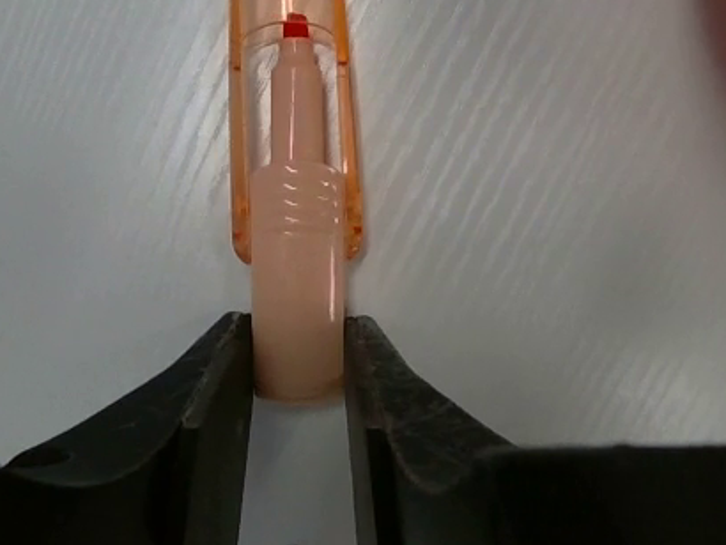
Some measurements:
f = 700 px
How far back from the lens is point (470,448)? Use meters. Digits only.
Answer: 0.079
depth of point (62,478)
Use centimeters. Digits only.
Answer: 6.2
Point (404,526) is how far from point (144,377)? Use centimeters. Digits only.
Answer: 10.6
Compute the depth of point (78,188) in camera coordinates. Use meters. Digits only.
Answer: 0.139
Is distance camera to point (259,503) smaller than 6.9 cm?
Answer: no
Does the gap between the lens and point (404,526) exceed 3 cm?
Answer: yes
